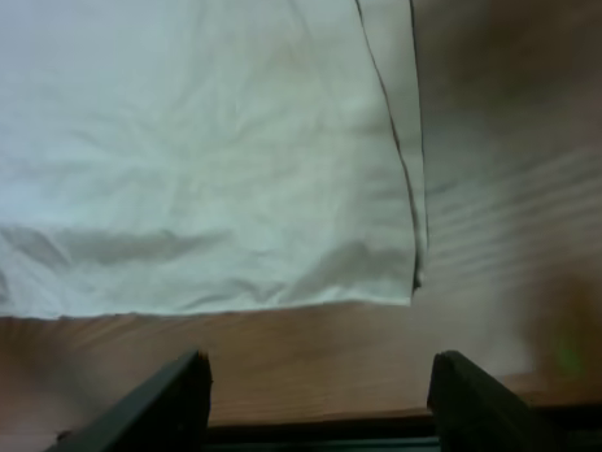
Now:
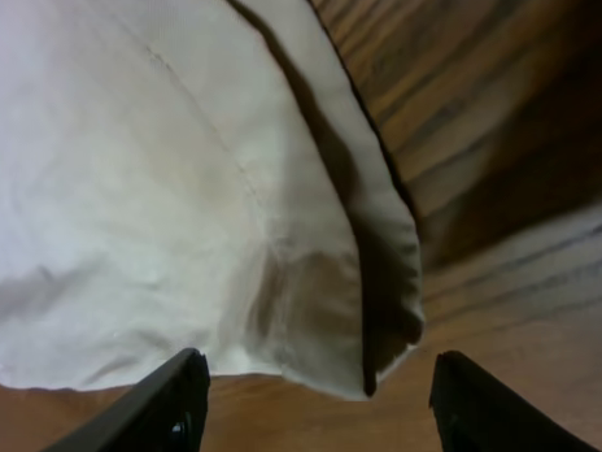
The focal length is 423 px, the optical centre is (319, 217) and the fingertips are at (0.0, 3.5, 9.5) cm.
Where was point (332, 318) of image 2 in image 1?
[398, 273]
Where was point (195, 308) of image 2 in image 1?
[286, 269]
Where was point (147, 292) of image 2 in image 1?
[253, 256]
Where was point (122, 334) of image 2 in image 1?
[221, 280]
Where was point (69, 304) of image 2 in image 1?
[190, 257]
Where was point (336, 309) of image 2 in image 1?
[401, 270]
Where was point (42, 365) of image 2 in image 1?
[149, 294]
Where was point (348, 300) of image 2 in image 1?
[407, 267]
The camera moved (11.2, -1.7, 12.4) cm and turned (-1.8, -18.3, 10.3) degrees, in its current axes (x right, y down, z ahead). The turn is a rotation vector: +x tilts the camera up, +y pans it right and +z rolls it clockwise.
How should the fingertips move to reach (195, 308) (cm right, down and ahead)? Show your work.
Same point in image 1: (286, 269)
Lens distortion: small
Corrected for the turn = (286, 269) rotated by (1.8, 18.3, -10.3) degrees = (431, 250)
Shift in x = 431 - 195 = 236 px
Pixels from centre = 431 - 319 = 112 px
Depth = (focal length × move right - pixels from centre × move ahead) / shift = (423 × 11.2 - 112 × 12.4) / 236 = (4737.6 - 1388.8) / 236 = 3348.8 / 236 = 14.2 cm
Right of the camera = (x - centre x) × depth / focal length = (195 - 319) × 14.2 / 423 = -4.2 cm
Down from the camera = (y - centre y) × depth / focal length = (308 - 217) × 14.2 / 423 = 3.1 cm
Offset = (right, down, depth) - fingertips = (-4.2, 3.1, 14.2) - (0.0, 3.5, 9.5) = (-4.2, -0.4, 4.7) cm
Would closing now pinch that exact spot? no
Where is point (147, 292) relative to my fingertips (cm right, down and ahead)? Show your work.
Same point in image 1: (253, 256)
Lens distortion: small
Corrected for the turn = (253, 256) rotated by (1.8, 18.3, -10.3) degrees = (395, 242)
Shift in x = 395 - 147 = 248 px
Pixels from centre = 395 - 319 = 76 px
Depth = (focal length × move right - pixels from centre × move ahead) / shift = (423 × 11.2 - 76 × 12.4) / 248 = (4737.6 - 942.4) / 248 = 3795.2 / 248 = 15.3 cm
Right of the camera = (x - centre x) × depth / focal length = (147 - 319) × 15.3 / 423 = -6.2 cm
Down from the camera = (y - centre y) × depth / focal length = (292 - 217) × 15.3 / 423 = 2.7 cm
Offset = (right, down, depth) - fingertips = (-6.2, 2.7, 15.3) - (0.0, 3.5, 9.5) = (-6.2, -0.8, 5.8) cm
Would closing now pinch that exact spot? no
